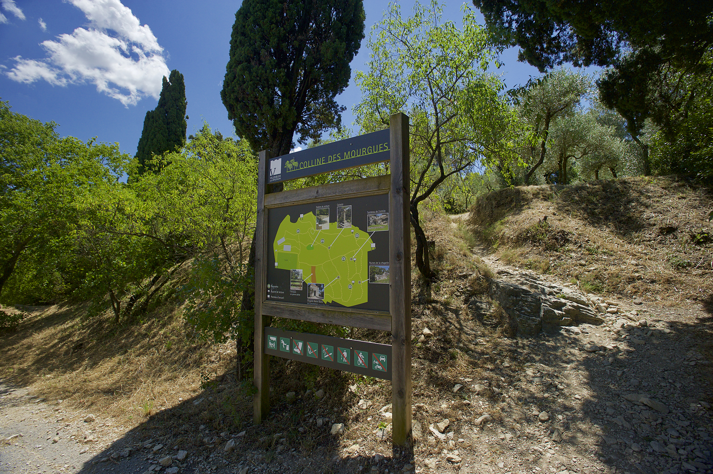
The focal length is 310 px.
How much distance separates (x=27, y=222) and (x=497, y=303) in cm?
1416

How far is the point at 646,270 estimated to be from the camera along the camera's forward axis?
243 inches

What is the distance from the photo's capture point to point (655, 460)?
271 centimetres

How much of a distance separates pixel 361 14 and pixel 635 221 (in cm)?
853

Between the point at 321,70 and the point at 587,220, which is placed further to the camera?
the point at 587,220

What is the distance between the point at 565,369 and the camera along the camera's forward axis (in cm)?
423

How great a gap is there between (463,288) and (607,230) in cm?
437

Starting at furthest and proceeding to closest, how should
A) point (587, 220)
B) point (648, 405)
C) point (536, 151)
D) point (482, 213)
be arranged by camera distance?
point (536, 151)
point (482, 213)
point (587, 220)
point (648, 405)

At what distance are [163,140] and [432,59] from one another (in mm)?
18597

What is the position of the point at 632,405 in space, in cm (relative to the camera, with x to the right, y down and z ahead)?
(304, 186, 338)

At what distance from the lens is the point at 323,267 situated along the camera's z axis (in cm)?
358

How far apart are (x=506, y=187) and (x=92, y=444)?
13488 millimetres

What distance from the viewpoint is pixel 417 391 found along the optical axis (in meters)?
4.15

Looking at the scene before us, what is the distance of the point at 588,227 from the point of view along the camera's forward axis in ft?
26.2

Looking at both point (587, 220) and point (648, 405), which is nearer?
point (648, 405)

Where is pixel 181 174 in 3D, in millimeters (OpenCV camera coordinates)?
(-5743, -2035, 10016)

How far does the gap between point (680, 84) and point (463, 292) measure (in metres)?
10.2

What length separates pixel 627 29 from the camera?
18.2 feet

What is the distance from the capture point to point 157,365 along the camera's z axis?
6883 mm

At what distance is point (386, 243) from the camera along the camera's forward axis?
3193mm

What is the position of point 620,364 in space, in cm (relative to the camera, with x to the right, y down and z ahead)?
(355, 171, 412)

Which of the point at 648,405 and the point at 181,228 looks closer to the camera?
the point at 648,405

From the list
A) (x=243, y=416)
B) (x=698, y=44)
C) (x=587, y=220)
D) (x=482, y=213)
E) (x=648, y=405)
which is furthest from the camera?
(x=482, y=213)
